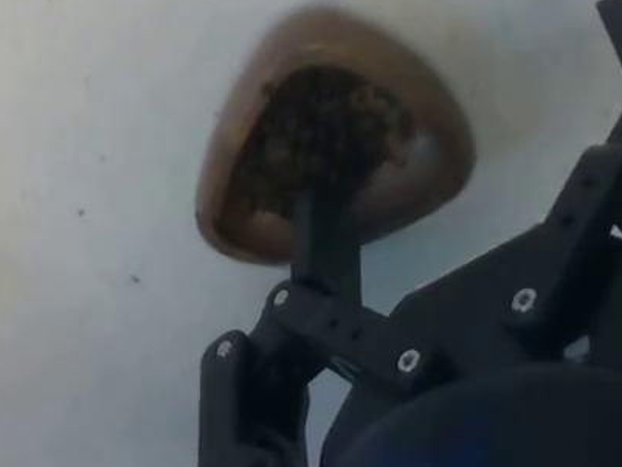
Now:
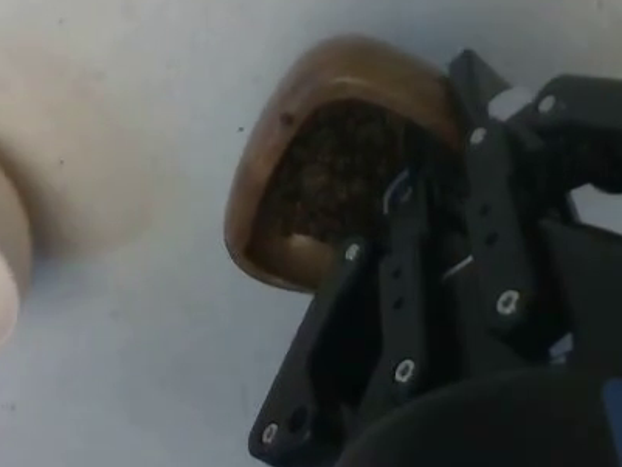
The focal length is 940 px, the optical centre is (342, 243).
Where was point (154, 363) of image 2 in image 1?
out of view
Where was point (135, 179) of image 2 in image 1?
out of view
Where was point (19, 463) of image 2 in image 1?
out of view
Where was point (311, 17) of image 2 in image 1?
[164, 95]
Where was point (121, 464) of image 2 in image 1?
out of view
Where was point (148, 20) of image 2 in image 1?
out of view
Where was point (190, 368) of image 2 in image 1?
out of view
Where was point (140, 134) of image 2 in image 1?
out of view
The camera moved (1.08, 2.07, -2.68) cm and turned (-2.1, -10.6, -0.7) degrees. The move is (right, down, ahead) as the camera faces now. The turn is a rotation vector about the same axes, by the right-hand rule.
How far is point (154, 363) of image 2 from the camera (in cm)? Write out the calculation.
Same point in image 1: out of view, so can't triangulate
Estimated depth ≈ 48.2 cm
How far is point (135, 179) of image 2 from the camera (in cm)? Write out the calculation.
Same point in image 1: out of view, so can't triangulate
Estimated depth ≈ 39.6 cm
